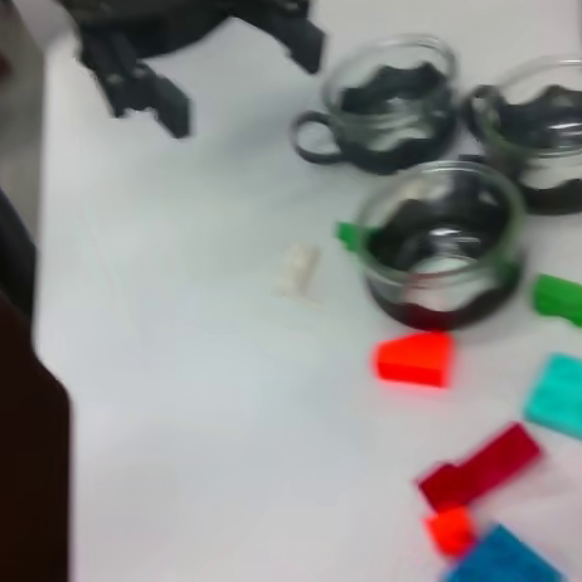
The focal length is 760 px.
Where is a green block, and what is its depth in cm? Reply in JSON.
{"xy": [557, 297], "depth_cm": 35.3}
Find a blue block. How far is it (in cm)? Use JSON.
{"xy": [577, 396], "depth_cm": 32.1}
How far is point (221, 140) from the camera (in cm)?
52.5
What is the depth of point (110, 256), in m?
0.480
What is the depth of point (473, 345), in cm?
35.8
